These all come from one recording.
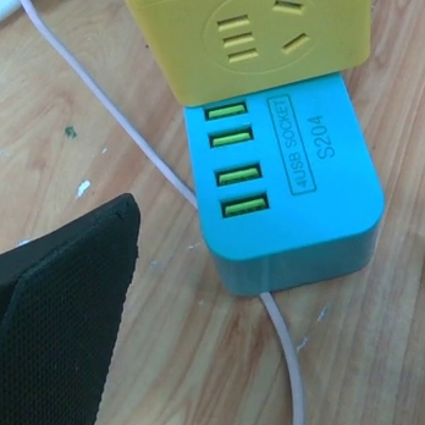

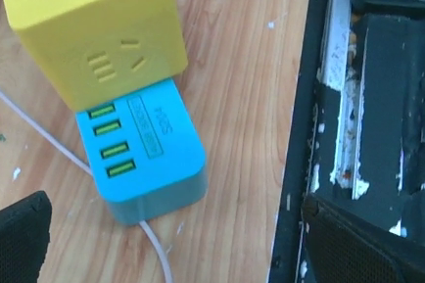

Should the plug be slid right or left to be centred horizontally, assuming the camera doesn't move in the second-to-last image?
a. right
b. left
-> b
